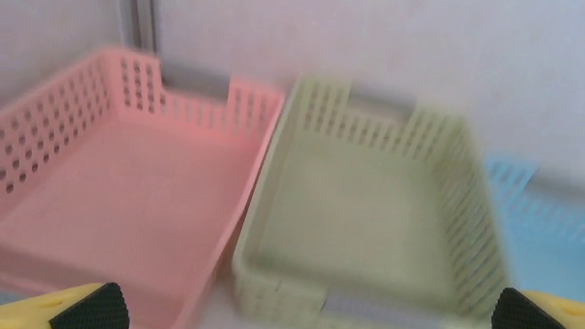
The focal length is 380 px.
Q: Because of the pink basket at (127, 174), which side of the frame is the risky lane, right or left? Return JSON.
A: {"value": "left"}
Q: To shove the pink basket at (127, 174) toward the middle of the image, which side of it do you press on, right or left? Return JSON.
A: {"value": "left"}
